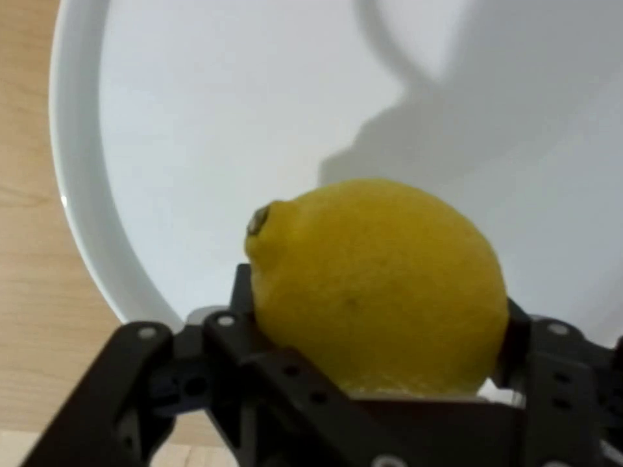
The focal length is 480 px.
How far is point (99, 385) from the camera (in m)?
0.094
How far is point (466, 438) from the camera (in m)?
0.087
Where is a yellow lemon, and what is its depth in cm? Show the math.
Pixel: (374, 259)
Endpoints: (252, 287), (504, 287)
Apparent size = 504 - 252 = 252 px
True size: about 6.6 cm
Depth = focal length * true size / apparent size = 480 * 6.6 / 252 = 12.6 cm
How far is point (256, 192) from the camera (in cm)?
18.4
